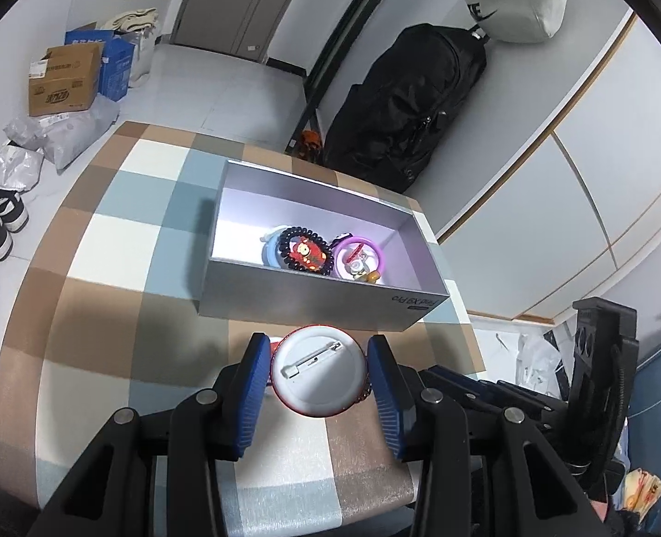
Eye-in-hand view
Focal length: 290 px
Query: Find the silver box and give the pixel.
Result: (318, 300)
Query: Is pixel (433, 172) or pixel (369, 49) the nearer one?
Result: pixel (433, 172)
